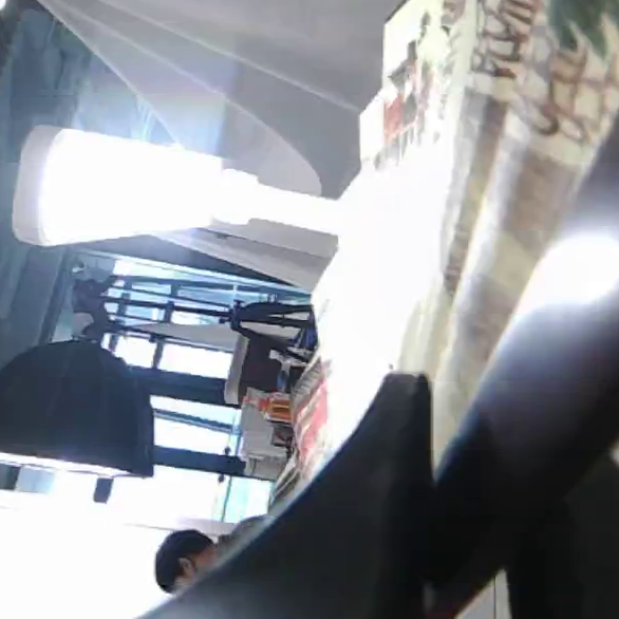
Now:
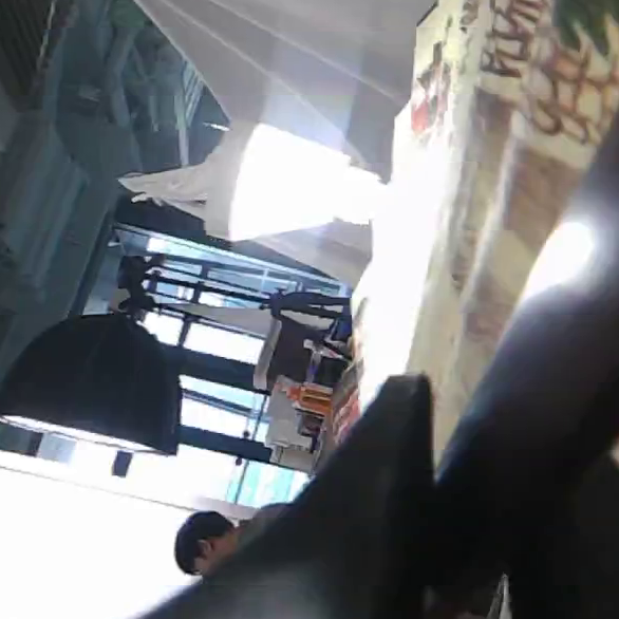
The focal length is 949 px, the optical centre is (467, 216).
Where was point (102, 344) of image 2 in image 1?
[68, 371]
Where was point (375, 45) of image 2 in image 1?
[311, 51]
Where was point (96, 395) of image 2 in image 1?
[66, 424]
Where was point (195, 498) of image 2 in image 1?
[178, 518]
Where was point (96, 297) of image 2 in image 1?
[62, 325]
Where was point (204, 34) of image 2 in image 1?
[139, 52]
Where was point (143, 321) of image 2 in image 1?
[108, 345]
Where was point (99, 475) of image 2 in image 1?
[78, 503]
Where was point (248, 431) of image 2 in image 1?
[230, 447]
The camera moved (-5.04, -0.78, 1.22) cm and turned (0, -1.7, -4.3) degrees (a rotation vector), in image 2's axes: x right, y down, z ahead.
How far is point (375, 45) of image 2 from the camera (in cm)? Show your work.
In image 1: (311, 51)
Lens distortion: small
Without the rotation = (311, 51) rotated by (0, 1.7, 4.3) degrees = (352, 42)
Shift in x = 352 - 375 = -23 px
Pixels from centre = 352 - 467 = -115 px
Depth = (focal length · move right - pixels from centre · move ahead) / shift = (949 · (-5.04) - (-115) · 1.22) / (-23) = (-4782.96 - (-140.3)) / (-23) = -4642.66 / (-23) = 201.9 cm
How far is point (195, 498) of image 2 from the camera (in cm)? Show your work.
In image 1: (178, 518)
Lens distortion: small
Without the rotation = (178, 518) rotated by (0, 1.7, 4.3) degrees = (187, 494)
Shift in x = 187 - 195 = -8 px, too small to triangulate
Depth ≈ 412.6 cm
